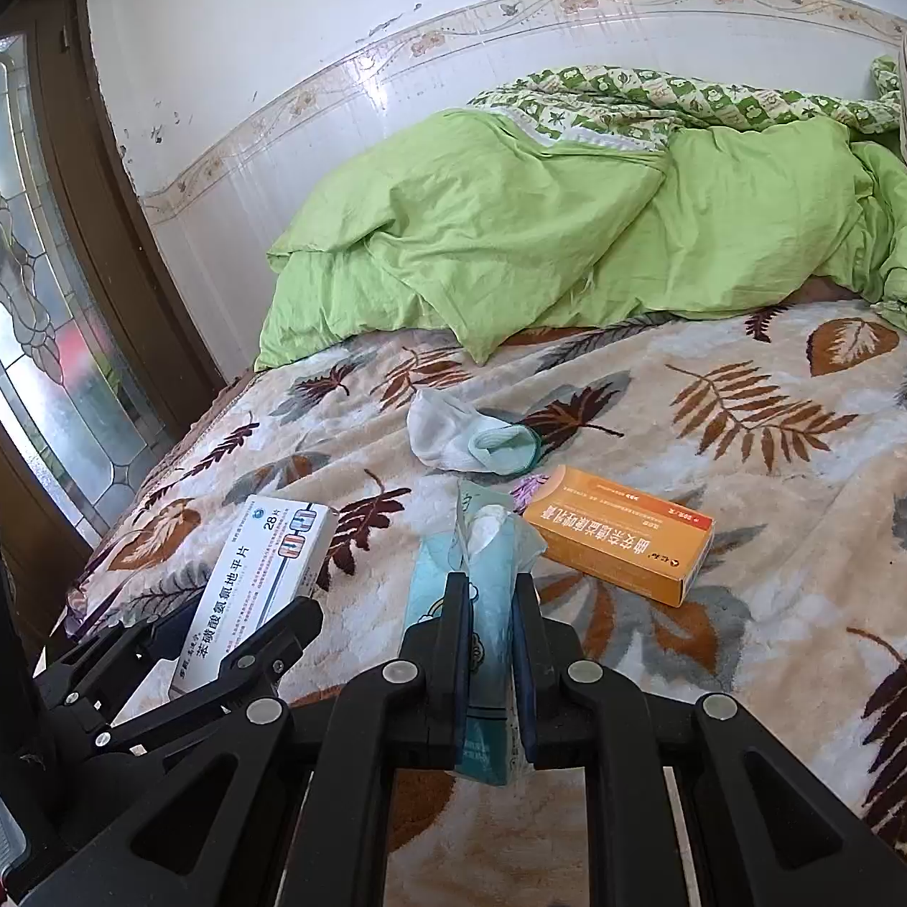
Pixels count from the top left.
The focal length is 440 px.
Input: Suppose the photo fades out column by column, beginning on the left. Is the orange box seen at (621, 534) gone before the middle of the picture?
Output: No.
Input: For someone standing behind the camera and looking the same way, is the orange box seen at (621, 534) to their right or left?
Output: Right.
